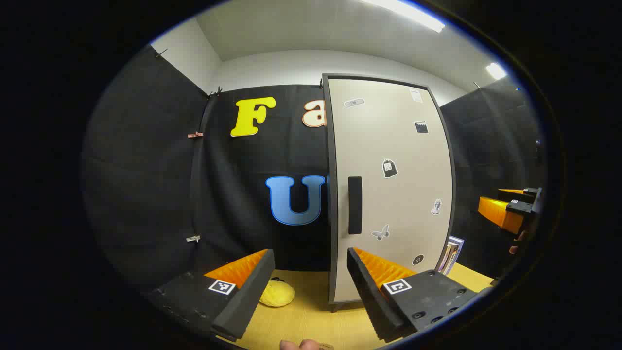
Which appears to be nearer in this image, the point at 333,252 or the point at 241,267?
the point at 241,267

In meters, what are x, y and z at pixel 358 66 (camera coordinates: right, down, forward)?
(0.419, -1.072, 0.964)

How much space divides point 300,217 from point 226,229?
1.533 ft

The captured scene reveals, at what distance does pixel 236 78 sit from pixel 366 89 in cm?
114.6

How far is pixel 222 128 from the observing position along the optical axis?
2.795 feet

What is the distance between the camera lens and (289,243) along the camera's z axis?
791 mm

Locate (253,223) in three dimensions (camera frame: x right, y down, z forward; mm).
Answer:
(-315, 296, 796)

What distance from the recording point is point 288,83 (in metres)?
0.95

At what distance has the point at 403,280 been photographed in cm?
6.2

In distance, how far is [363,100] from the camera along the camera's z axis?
0.36 m

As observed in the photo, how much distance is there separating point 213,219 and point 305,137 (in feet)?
2.59

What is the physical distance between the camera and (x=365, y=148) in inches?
13.64

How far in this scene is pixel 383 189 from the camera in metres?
0.33

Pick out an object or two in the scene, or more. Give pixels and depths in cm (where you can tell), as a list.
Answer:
- pale wooden table [311,316]
- black vertical handle [355,205]: 31.6 cm

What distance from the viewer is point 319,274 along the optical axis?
72.2cm

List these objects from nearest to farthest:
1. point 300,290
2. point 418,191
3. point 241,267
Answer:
1. point 241,267
2. point 418,191
3. point 300,290

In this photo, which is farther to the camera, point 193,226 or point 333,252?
point 193,226

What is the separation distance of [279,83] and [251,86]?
215mm
